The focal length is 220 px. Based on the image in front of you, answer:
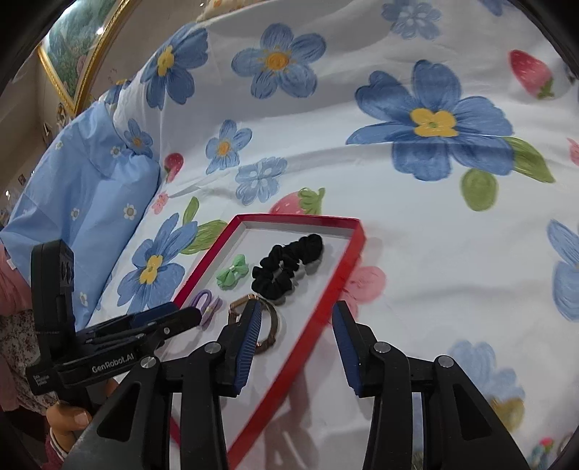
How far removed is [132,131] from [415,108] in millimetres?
802

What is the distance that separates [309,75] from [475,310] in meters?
0.42

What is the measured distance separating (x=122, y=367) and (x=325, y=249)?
21.8cm

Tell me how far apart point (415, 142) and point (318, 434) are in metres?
0.34

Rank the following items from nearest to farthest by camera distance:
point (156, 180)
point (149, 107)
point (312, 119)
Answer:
point (312, 119) → point (149, 107) → point (156, 180)

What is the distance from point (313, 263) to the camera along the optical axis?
9.36 inches

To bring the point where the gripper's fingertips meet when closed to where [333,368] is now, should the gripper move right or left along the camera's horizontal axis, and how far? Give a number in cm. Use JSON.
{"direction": "right", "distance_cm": 3.1}

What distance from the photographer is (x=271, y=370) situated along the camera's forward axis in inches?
7.15

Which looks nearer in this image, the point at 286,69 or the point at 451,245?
the point at 451,245

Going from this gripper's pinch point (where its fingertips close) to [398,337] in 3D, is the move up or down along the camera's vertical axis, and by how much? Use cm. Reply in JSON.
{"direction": "down", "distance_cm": 3.4}

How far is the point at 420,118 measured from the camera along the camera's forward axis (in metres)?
0.27

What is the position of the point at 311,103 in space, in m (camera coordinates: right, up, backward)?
(0.032, 0.267, -0.349)

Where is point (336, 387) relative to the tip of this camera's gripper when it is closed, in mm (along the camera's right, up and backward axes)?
(32, -73, -19)

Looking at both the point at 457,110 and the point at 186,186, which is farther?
the point at 186,186

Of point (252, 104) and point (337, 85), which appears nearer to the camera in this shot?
point (337, 85)

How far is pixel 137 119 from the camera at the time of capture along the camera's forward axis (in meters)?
0.48

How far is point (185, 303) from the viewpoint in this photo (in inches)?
11.46

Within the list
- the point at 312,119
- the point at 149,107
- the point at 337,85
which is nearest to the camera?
the point at 337,85

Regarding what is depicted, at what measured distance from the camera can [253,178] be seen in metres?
0.38

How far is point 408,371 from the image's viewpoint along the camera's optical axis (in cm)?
6.2

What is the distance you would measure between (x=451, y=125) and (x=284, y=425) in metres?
0.43

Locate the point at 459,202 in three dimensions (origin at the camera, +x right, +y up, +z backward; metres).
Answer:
(0.174, 0.048, -0.185)

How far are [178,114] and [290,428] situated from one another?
2.124ft

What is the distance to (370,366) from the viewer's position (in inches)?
2.82

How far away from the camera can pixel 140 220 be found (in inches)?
23.04

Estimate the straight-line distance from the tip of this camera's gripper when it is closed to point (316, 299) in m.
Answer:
0.08

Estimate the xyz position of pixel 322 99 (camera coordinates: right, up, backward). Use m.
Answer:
(0.052, 0.270, -0.337)
